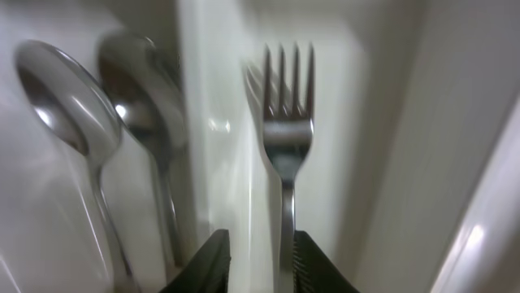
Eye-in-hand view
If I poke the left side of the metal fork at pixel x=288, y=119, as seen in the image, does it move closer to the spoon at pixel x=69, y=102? no
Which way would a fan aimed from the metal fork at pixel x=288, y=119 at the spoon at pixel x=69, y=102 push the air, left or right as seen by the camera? left
